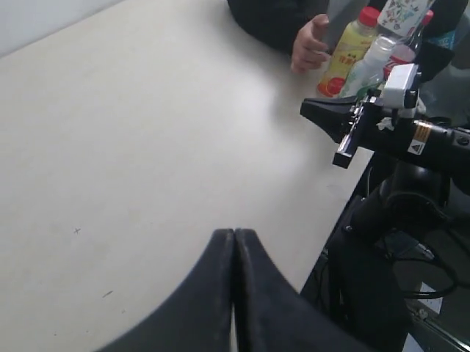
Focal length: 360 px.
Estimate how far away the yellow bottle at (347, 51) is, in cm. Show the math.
Real size ≈ 5.3 cm
Edges: (337, 45), (360, 59)
Apparent size = √((360 − 337)² + (59 − 45)²) = 27 px
Distance = focal length × real size ÷ apparent size = 360 × 5.3 ÷ 27 = 70.7 cm
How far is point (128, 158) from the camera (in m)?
0.620
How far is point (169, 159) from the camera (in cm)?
63.5
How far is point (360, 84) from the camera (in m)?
0.732
